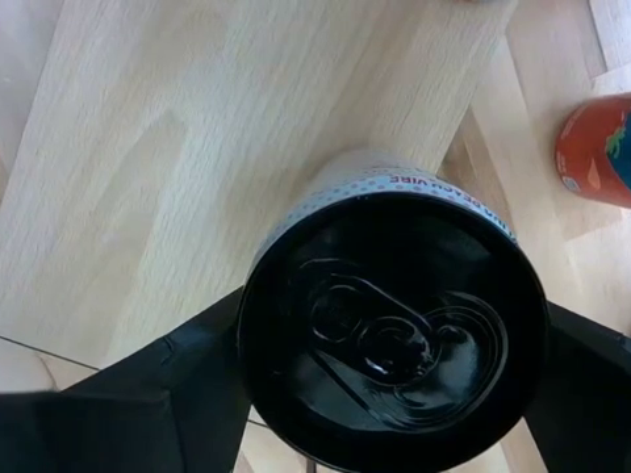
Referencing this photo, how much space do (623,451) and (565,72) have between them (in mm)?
261

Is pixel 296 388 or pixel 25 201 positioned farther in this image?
pixel 25 201

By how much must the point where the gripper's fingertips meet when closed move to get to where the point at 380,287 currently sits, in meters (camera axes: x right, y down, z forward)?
(-0.007, -0.009, -0.030)

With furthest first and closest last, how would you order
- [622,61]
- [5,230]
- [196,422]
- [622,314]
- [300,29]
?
1. [622,314]
2. [622,61]
3. [5,230]
4. [300,29]
5. [196,422]

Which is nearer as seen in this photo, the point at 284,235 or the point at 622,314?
the point at 284,235

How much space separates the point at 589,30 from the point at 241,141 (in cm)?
22.3

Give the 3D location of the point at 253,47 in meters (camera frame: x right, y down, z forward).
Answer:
(-0.030, -0.091, 0.209)

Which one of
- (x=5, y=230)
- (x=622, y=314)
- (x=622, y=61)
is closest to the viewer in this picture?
(x=5, y=230)

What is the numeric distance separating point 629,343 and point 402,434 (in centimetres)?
4.4

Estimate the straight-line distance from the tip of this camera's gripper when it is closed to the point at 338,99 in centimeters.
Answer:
13.7

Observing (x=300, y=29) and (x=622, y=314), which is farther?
(x=622, y=314)

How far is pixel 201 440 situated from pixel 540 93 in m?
0.275

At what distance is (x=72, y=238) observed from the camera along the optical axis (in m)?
0.229

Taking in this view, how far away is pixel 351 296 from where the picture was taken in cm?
7.9

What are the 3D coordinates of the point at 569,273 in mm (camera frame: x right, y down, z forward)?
(177, 26, 283)

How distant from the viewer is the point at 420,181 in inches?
3.11

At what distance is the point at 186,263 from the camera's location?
0.763 ft

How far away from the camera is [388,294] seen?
78 mm

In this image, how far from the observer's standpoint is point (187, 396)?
0.064 metres

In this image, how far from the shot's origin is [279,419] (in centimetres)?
8.1

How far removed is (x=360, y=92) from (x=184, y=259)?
126 mm

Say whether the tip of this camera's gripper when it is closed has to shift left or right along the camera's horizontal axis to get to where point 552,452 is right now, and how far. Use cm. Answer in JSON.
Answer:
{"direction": "right", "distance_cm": 2.6}

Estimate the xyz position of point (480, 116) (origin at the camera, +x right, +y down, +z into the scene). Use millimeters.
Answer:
(104, -76, 260)

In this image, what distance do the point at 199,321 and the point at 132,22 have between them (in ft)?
0.595

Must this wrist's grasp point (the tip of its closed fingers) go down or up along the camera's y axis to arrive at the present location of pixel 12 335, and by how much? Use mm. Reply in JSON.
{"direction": "down", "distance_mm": 35}

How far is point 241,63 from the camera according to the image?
0.691 ft

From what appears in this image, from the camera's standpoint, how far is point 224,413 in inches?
3.08
